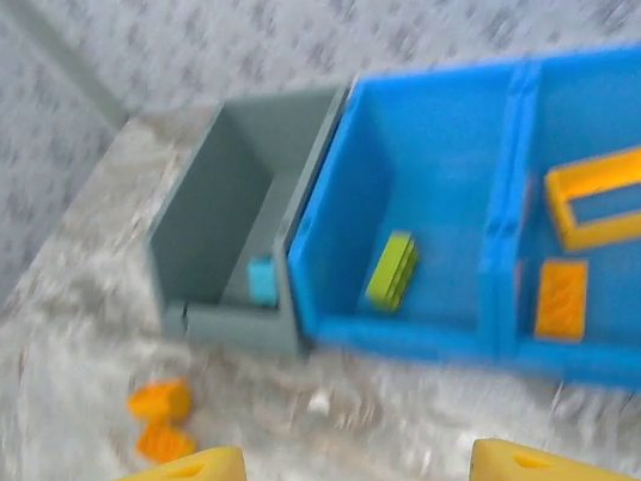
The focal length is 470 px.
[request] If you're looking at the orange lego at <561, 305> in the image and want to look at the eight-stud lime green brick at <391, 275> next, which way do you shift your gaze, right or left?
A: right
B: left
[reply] B
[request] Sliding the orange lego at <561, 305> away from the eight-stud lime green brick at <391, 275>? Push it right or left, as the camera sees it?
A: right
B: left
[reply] A
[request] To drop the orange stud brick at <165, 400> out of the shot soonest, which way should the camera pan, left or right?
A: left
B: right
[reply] B
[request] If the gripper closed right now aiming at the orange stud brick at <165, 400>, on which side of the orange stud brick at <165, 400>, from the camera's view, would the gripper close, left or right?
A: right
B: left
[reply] A
